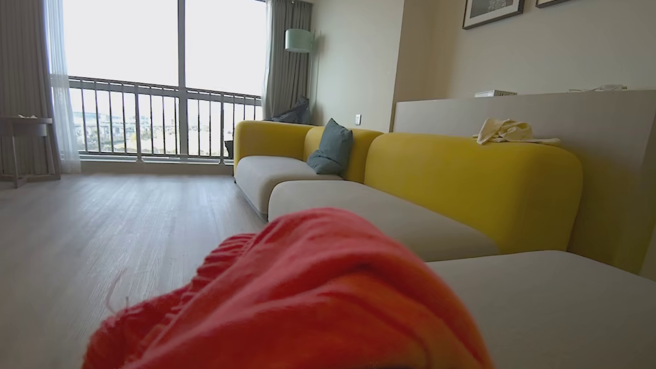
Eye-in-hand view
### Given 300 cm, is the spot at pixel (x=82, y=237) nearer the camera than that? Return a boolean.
True

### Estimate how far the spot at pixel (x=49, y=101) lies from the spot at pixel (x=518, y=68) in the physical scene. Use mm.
Roughly 3571 mm in a straight line.

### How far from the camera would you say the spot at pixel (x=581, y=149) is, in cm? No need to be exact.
Its depth is about 103 cm.

